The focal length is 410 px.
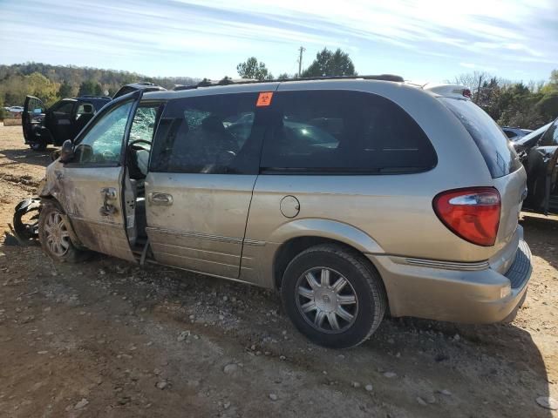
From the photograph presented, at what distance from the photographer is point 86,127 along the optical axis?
4359mm

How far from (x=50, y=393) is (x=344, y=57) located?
80.1m

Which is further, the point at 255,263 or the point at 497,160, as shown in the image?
the point at 255,263

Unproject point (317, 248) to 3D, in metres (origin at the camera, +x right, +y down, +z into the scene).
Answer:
(0.27, 0.28, 2.90)

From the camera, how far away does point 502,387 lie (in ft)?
8.77

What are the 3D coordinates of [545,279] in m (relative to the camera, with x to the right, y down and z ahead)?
(2.87, 0.76, 4.43)

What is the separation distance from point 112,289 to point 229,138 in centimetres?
200

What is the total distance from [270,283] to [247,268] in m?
0.23

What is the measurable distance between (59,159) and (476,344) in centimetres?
437

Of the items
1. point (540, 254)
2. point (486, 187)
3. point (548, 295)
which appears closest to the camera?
point (486, 187)

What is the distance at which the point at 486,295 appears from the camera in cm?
246

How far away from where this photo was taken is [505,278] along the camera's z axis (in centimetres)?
254

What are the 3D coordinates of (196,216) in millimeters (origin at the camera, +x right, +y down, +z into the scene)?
(-685, 62, 3418)

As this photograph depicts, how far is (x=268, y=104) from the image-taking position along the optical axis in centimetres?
316

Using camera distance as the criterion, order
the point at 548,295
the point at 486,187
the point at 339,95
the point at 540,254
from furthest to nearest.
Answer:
the point at 540,254, the point at 548,295, the point at 339,95, the point at 486,187

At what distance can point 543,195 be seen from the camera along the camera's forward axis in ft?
18.3

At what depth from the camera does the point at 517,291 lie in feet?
8.71

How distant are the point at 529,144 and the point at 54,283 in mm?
6696

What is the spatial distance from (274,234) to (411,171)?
1.07 m

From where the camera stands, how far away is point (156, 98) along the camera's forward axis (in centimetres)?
381

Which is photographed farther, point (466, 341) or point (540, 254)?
point (540, 254)

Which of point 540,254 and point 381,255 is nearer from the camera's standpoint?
point 381,255

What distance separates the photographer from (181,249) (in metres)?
3.63
